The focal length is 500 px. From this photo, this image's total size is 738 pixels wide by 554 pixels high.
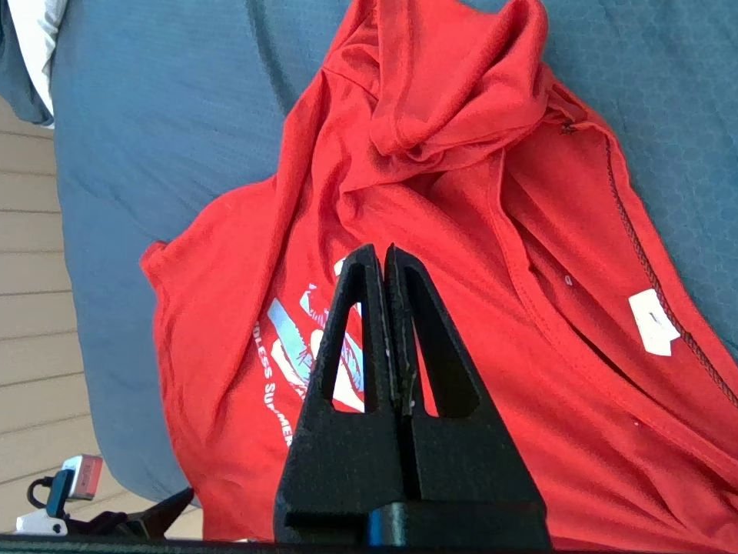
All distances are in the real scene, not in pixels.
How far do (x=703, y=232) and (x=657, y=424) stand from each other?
0.304 feet

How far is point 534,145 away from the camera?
0.276 meters

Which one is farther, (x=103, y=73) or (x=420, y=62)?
(x=103, y=73)

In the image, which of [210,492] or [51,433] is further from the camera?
[51,433]

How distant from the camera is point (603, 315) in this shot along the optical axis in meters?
0.267

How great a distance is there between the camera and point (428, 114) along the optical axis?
0.275 m

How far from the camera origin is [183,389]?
1.795ft

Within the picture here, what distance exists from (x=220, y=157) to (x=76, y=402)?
1.234 meters

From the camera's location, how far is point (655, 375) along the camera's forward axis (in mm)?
251

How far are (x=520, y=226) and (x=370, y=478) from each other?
23.9 cm

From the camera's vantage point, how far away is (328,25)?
407mm

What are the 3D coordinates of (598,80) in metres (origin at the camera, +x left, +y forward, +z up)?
(-0.116, 0.261, 0.100)

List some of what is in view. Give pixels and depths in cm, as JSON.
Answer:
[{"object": "garment", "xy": [459, 153], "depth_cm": 29.2}]

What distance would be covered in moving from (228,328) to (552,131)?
1.101ft

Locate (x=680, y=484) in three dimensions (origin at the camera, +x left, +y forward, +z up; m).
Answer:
(-0.146, 0.243, -0.097)

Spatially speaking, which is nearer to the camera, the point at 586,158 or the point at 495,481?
the point at 495,481

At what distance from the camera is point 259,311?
1.441 feet

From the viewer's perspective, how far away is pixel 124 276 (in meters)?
0.666
